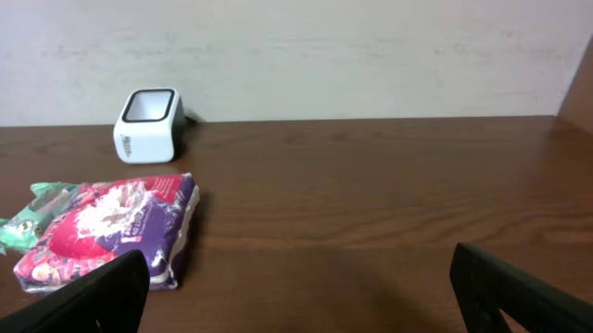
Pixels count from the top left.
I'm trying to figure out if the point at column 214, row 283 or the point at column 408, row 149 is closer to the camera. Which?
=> The point at column 214, row 283
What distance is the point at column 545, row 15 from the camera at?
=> About 51.7 centimetres
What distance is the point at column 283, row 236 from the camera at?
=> About 33.2 centimetres
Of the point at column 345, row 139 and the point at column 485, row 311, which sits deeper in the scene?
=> The point at column 345, row 139
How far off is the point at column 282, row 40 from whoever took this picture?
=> About 53.2 centimetres
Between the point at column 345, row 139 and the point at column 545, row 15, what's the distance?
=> About 40.6 centimetres
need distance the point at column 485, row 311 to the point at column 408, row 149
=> About 44.6 centimetres
